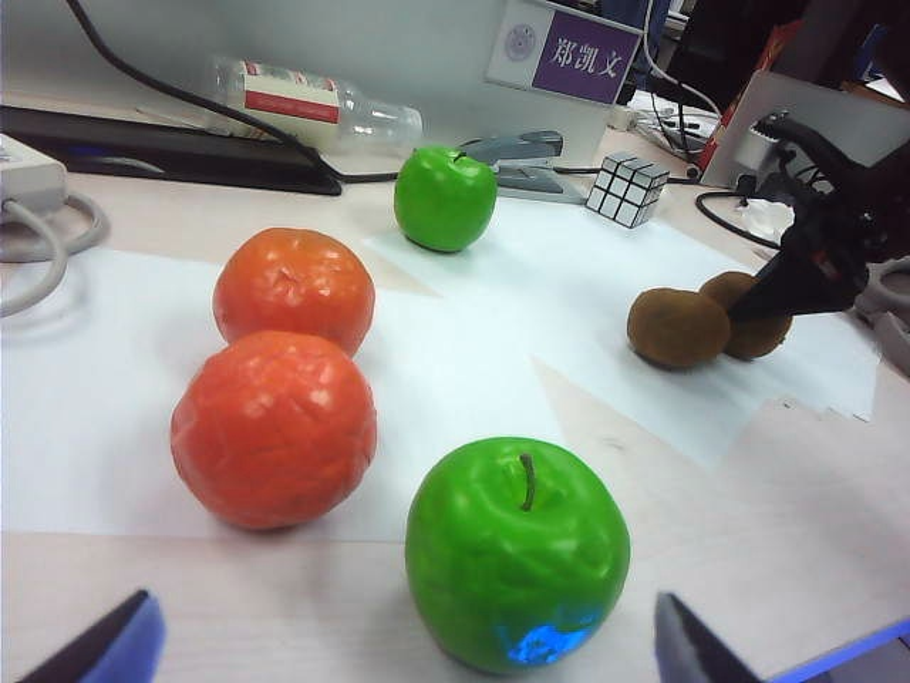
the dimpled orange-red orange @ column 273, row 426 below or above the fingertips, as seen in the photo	above
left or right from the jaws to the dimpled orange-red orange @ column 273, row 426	left
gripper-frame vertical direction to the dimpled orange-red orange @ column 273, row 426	down
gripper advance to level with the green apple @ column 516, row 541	86 millimeters
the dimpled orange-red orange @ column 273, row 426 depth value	226 millimeters
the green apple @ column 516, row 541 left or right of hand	right
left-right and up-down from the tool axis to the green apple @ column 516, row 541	24 millimeters to the right and 77 millimeters down
